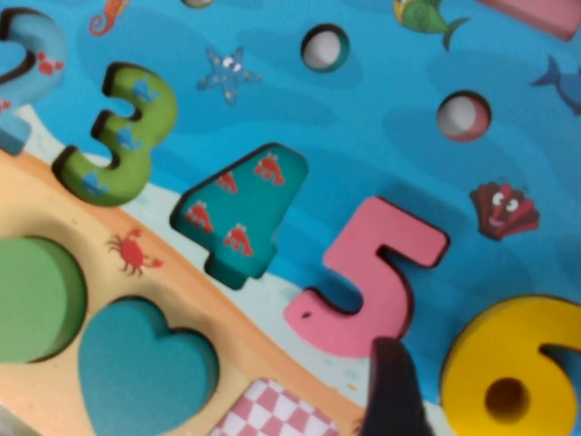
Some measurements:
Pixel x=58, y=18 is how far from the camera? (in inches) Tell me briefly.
The depth of pixel x=58, y=18 is 6.5 inches.

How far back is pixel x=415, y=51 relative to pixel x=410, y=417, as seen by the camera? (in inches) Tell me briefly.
From the camera, pixel x=415, y=51 is more distant than pixel x=410, y=417 by 2.5 inches.

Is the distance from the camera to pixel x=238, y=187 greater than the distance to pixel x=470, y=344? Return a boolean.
true

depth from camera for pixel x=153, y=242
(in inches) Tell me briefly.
Pixel x=153, y=242 appears at a camera distance of 6.2 inches.

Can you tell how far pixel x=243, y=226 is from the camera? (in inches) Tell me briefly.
The camera sees pixel x=243, y=226 at a depth of 6.0 inches.

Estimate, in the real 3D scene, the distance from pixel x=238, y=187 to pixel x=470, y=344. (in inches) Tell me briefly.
A straight line from pixel x=238, y=187 to pixel x=470, y=344 would be 2.8 inches long.

